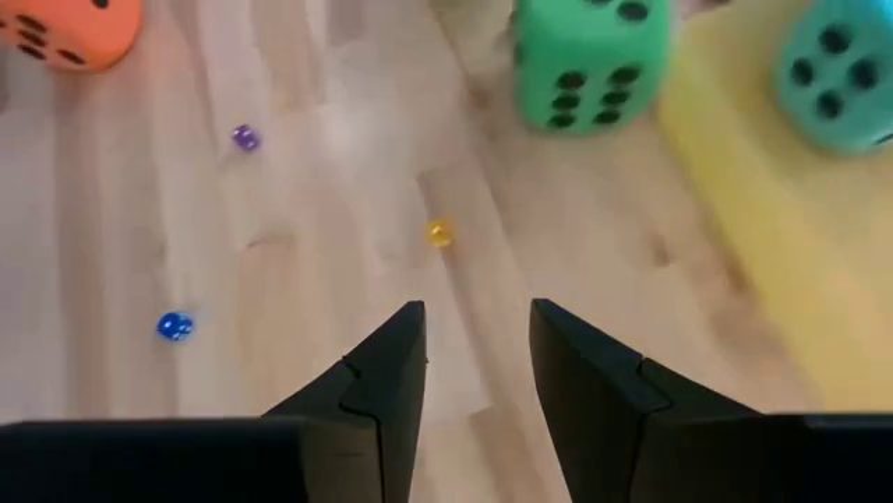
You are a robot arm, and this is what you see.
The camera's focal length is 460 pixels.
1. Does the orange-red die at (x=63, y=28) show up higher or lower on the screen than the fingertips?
higher
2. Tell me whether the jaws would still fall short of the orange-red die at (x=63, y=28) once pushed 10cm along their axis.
yes
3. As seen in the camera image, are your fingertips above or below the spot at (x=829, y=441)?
above
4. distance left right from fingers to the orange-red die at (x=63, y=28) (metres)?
left 0.283m
